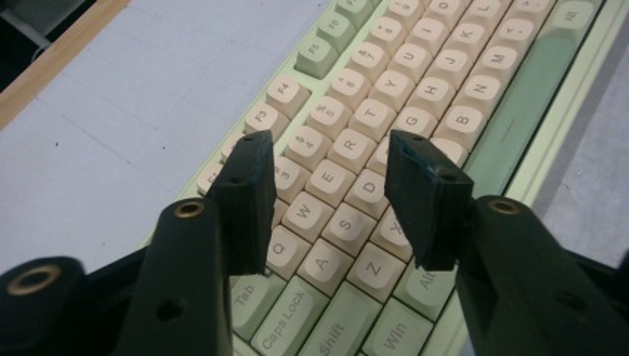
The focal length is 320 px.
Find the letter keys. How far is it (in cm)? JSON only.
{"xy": [331, 181], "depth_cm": 14.4}
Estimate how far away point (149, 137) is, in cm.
23.1
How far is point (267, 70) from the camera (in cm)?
22.8
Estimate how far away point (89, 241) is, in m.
0.205
